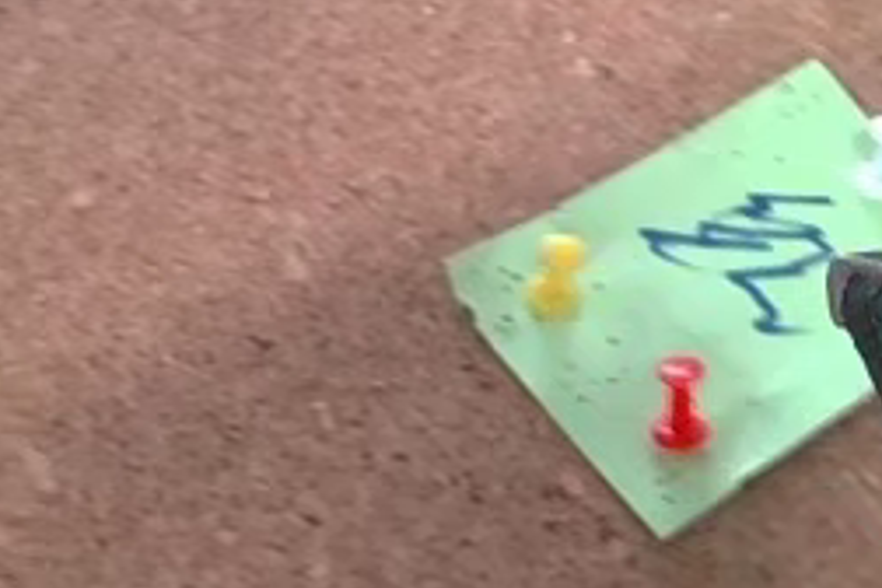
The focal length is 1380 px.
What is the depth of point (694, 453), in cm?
20.0
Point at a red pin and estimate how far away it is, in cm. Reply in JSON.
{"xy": [677, 428], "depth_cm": 20.1}
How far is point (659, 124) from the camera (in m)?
0.232
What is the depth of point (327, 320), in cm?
21.2
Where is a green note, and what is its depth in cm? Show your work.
Pixel: (715, 236)
Edge pixels: (654, 151), (841, 414)
Apparent size = sqrt((841 - 654)^2 + (414 - 151)^2) = 323 px
Actual size: about 5.2 cm
Distance from the camera = focal length * actual size / apparent size = 1380 * 5.2 / 323 = 22.2 cm
